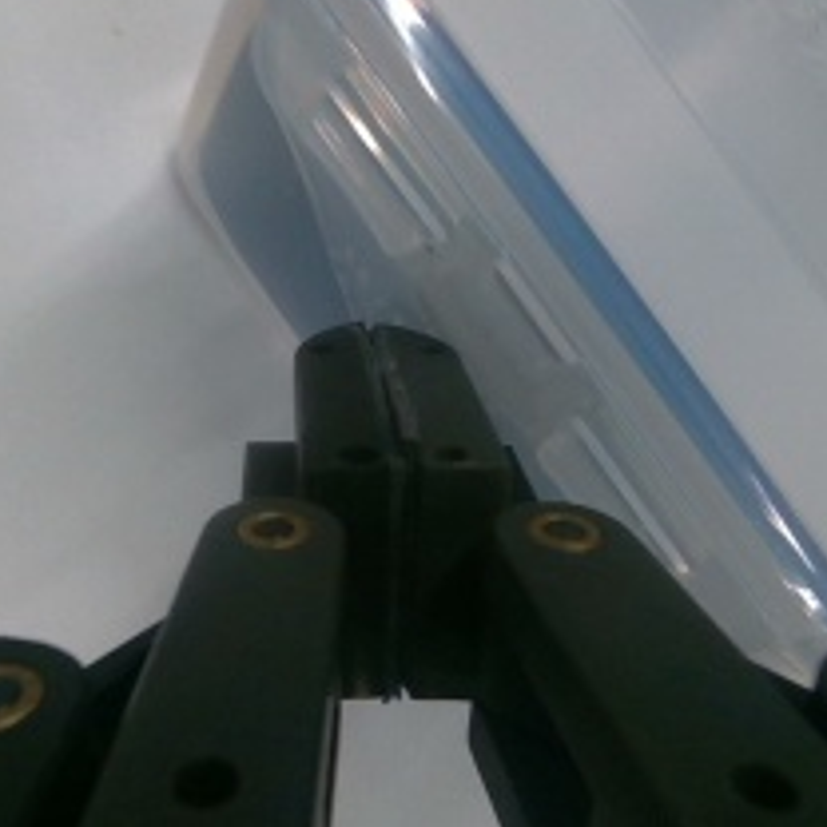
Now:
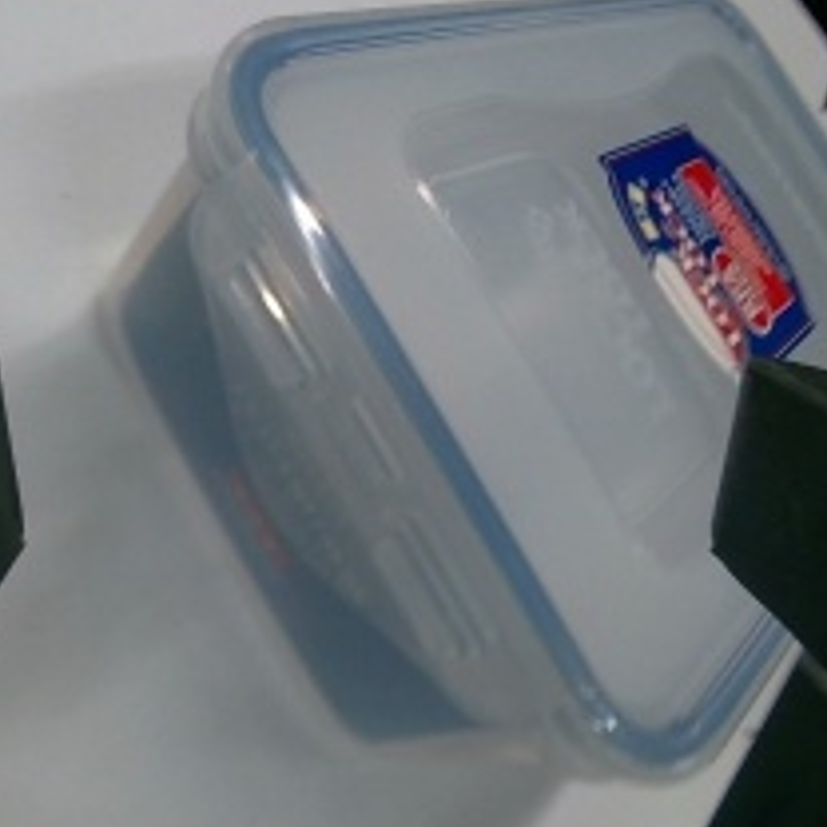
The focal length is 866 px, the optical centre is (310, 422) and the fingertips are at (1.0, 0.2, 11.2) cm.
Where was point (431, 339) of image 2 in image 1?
[590, 151]
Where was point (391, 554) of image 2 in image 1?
[562, 455]
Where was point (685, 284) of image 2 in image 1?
out of view
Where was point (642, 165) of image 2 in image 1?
out of view
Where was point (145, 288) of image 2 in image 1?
[220, 137]
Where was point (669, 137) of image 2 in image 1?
out of view
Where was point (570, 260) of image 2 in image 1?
[786, 5]
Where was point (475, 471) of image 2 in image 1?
[665, 332]
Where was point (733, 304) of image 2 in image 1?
out of view
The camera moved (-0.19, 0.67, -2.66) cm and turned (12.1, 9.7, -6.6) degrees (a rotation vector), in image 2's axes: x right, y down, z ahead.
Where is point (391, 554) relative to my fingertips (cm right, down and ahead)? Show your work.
Match in image 1: (562, 455)
Lens distortion: small
Without the rotation = (562, 455) rotated by (-12.1, -9.7, 6.6) degrees = (399, 659)
Shift in y = 659 - 554 = 105 px
Pixels from centre = 659 - 422 = 237 px
Depth = (focal length × move down - pixels from centre × move ahead) / shift = (866 × 0.67 - 237 × (-2.66)) / 105 = (580.22 - (-630.42)) / 105 = 1210.64 / 105 = 11.5 cm
Right of the camera = (x - centre x) × depth / focal length = (391 - 310) × 11.5 / 866 = 1.1 cm
Down from the camera = (y - centre y) × depth / focal length = (554 - 422) × 11.5 / 866 = 1.8 cm
From the fingertips = (right, down, depth) - fingertips = (1.1, 1.8, 11.5) - (1.0, 0.2, 11.2) = (0.1, 1.6, 0.3) cm
Would the fingertips close on that exact spot? maybe
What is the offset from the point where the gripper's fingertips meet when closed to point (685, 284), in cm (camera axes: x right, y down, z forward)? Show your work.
Match in image 1: out of view, so can't triangulate
Depth ≈ 16.2 cm
Right of the camera = (x - centre x) × depth / focal length = (685 - 310) × 16.2 / 866 = 7.0 cm
Down from the camera = (y - centre y) × depth / focal length = (284 - 422) × 16.2 / 866 = -2.6 cm
From the fingertips = (right, down, depth) - fingertips = (7.0, -2.6, 16.2) - (1.0, 0.2, 11.2) = (6.0, -2.8, 5.0) cm
Would the fingertips close on that exact spot? no
